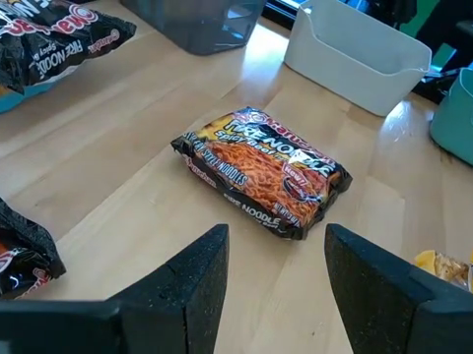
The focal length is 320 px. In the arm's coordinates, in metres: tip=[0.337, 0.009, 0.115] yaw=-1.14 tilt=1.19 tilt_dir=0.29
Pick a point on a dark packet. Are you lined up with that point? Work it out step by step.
Dark packet: at (263, 170)
Where the gripper would land if lowered straight down: below the image
Gap right in the image: about 0.031 m
Gap up in the image: about 0.131 m
Image right, in the arm's axes = (cos(yaw), sin(yaw)) = (cos(-1.14), sin(-1.14)) = (0.418, -0.909)
Image up, in the arm's axes = (-sin(yaw), cos(yaw)) = (0.909, 0.418)
Move = gap right * image right + gap up * image up = 0.031 * (0.418, -0.909) + 0.131 * (0.909, 0.418) = (0.132, 0.027) m
Goal = tip + move = (0.337, 0.009) + (0.132, 0.027) = (0.469, 0.036) m
Length of the move = sqrt(0.132^2 + 0.027^2) = 0.135 m
Lined up (within 0.02 m)? 0.135 >= 0.02, so no
